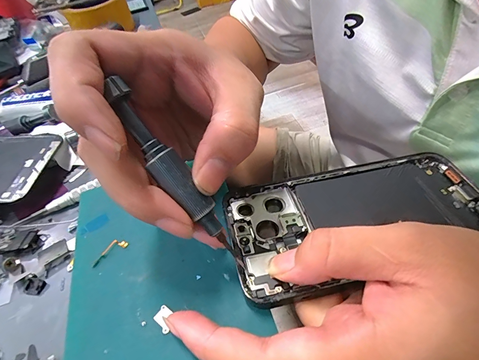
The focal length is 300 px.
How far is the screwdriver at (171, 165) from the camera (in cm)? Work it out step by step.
Opposite edges: (105, 81), (236, 257)
Real span parallel to the image plane ~ 10.1 cm
Span in the image = sqrt((236 - 105)**2 + (257 - 81)**2) = 219 px
Distance from the camera = focal length * real span / span in the image = 300 * 10.1 / 219 = 13.8 cm
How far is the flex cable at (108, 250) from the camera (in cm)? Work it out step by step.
Opposite edges: (92, 266), (128, 243)
Real span parallel to the image plane ~ 2.7 cm
Span in the image = sqrt((128 - 92)**2 + (266 - 243)**2) = 43 px
Distance from the camera = focal length * real span / span in the image = 300 * 2.7 / 43 = 18.8 cm
